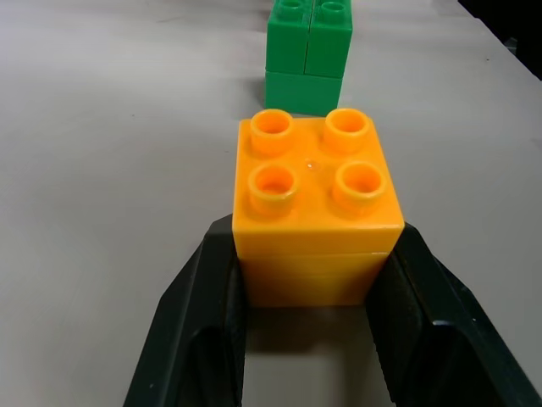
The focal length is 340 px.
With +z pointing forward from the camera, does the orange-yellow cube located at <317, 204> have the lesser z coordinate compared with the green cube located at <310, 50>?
yes
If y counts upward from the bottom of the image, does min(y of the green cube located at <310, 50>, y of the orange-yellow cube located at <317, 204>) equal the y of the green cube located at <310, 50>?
no
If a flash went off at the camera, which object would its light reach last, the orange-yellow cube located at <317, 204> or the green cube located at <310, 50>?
the green cube
